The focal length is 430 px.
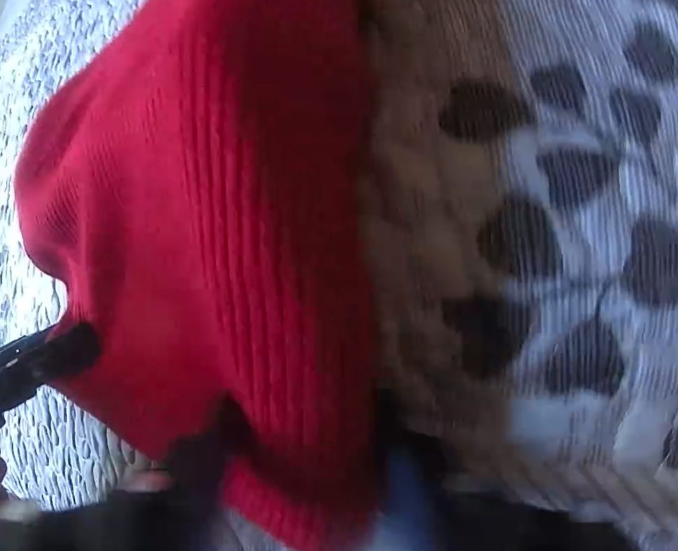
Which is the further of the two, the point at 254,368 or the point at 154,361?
the point at 154,361

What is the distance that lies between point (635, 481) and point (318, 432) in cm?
9.1

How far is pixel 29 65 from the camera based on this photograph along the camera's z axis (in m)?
0.451

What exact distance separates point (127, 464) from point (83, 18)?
485 mm

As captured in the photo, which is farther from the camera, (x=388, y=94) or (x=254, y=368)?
(x=388, y=94)

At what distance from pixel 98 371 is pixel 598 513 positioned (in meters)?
0.211

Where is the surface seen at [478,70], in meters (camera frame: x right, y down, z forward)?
(0.044, -0.064, 0.118)

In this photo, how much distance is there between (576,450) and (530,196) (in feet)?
0.231

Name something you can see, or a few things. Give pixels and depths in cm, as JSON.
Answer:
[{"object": "garment", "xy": [232, 177], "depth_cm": 10.2}]

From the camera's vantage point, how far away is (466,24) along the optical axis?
120 mm

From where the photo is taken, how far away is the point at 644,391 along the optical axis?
0.291ft

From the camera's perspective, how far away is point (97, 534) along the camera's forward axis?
0.056 meters

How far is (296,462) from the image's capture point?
10.6cm

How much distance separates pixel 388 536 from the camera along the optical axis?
12.0 centimetres

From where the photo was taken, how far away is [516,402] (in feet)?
0.350

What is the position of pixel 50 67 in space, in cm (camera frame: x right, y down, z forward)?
(-35.7, -27.4, 40.5)

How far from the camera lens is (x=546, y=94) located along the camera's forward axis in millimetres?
106

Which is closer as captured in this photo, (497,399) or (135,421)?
(497,399)
